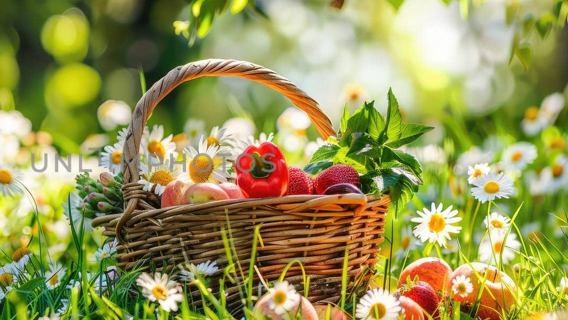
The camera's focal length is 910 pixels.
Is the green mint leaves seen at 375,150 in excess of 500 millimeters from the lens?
Yes.
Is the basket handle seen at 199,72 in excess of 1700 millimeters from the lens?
No.
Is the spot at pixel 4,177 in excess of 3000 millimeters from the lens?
No.
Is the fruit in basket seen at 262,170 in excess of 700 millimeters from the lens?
Yes.
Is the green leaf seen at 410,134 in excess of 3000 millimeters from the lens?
No.
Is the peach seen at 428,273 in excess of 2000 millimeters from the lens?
No.
